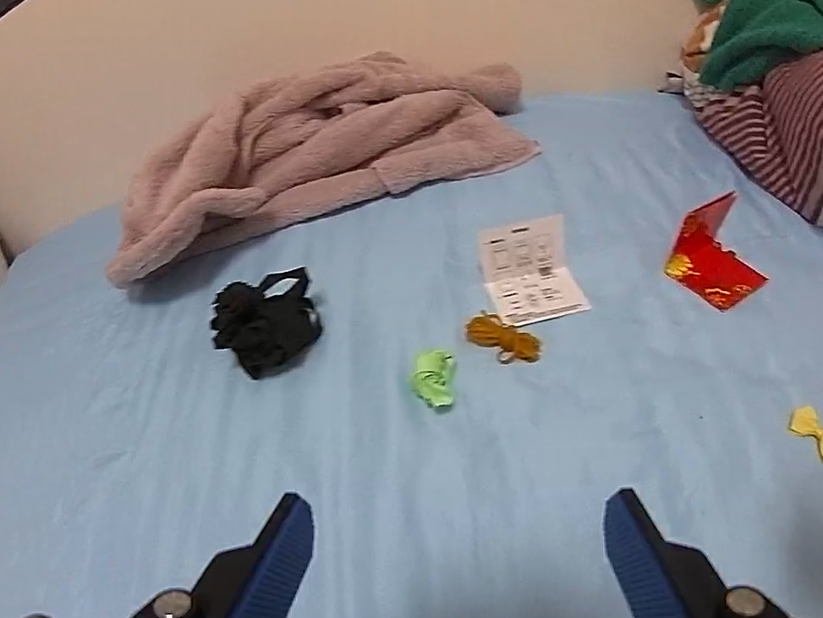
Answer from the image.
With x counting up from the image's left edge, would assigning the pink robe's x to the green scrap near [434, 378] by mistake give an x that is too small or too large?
Too small
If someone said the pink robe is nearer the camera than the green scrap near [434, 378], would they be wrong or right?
Wrong
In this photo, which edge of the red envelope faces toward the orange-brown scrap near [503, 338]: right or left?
Left
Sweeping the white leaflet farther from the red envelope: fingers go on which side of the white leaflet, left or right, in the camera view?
Right
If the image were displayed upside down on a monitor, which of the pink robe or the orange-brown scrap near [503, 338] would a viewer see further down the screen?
The pink robe
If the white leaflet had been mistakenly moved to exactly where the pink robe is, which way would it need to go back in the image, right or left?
Right
